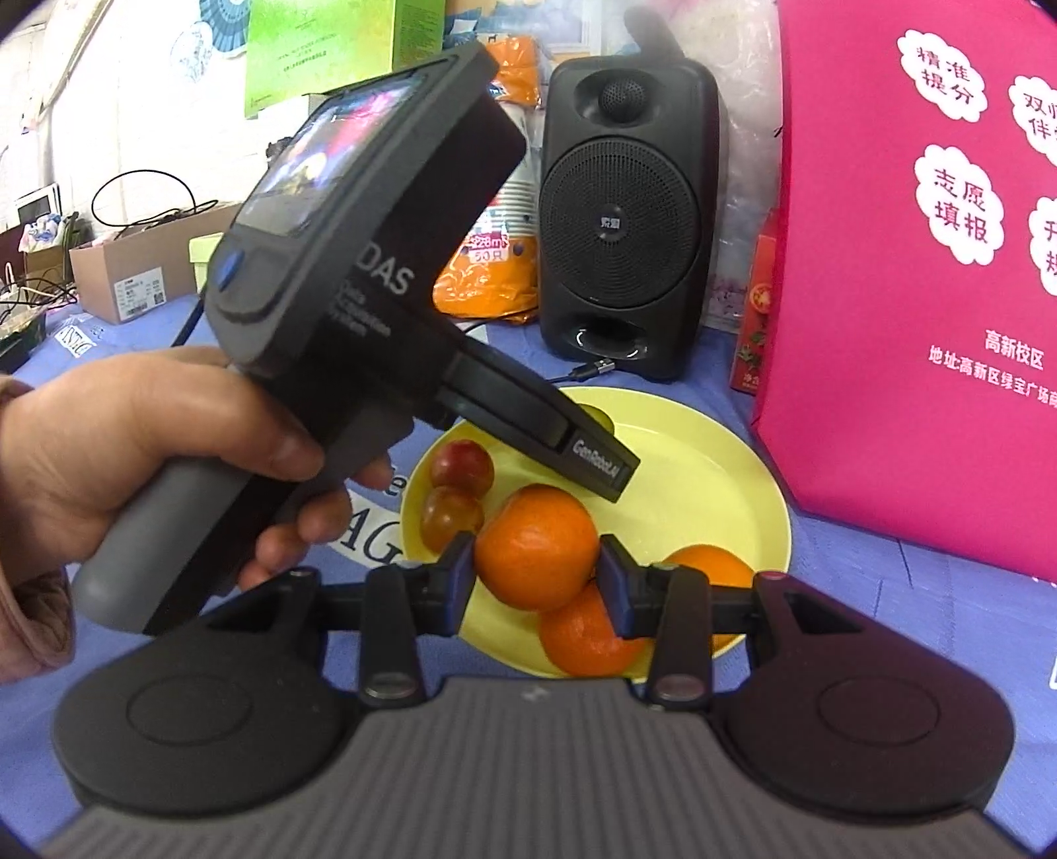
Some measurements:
How far should the jaws open to grab the orange @ column 537, row 550?
Answer:
0.03 m
In this picture, how far from the camera is the yellow plate @ column 699, row 484?
Answer:
0.26 m
Say the depth of the tangerine @ column 721, row 565.
Answer:
0.17 m
